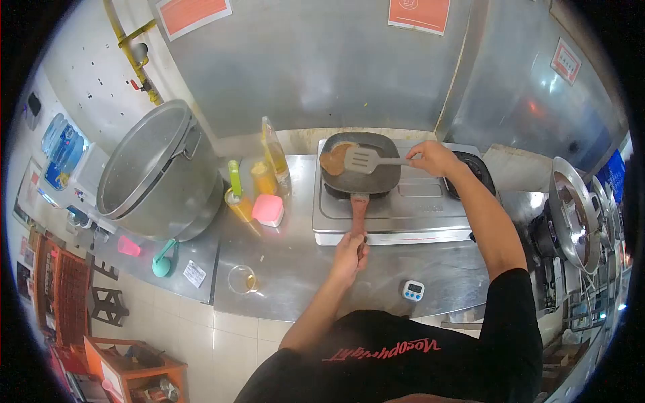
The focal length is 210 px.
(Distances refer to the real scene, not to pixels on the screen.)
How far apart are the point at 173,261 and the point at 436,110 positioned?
1.328m

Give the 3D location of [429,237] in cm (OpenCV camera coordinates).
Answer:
(36.4, 10.2, 63.3)

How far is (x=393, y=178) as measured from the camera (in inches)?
23.15

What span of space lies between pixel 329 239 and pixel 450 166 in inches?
16.46

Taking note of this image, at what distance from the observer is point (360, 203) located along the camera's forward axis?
1.812ft

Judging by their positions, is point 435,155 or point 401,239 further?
point 401,239

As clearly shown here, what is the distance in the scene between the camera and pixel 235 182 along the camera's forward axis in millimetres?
610

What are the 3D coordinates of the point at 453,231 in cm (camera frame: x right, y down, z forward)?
(47.0, 8.6, 63.1)

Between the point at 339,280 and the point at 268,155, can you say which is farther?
the point at 268,155

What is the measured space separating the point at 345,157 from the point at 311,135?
0.397m

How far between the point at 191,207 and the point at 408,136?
998 millimetres

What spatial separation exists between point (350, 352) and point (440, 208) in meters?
0.559

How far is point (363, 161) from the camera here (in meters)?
0.628

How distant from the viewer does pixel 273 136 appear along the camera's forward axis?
667 mm

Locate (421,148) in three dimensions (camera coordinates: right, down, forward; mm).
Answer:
(234, -139, 438)

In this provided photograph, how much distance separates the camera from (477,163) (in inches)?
23.48

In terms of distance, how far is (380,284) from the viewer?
1.971ft

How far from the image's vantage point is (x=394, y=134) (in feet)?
3.056

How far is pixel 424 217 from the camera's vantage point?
638 millimetres

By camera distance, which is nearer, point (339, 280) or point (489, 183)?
point (339, 280)

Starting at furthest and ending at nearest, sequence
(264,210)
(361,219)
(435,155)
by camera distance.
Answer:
(264,210)
(361,219)
(435,155)

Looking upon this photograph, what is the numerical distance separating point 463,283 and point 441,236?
7.93 inches

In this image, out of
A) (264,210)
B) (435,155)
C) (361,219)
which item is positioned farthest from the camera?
(264,210)
